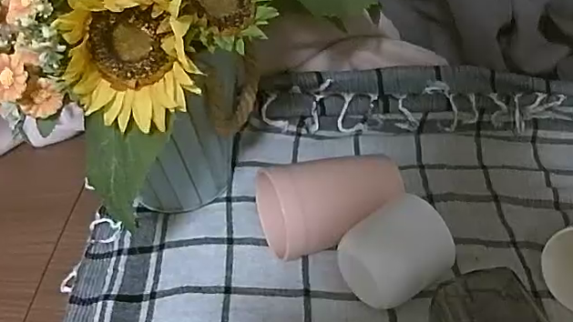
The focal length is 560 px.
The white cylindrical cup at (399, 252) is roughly 8 cm across.
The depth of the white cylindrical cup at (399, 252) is 37 cm.
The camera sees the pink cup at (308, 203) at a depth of 40 cm.
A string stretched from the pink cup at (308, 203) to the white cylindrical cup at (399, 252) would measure 8 cm.
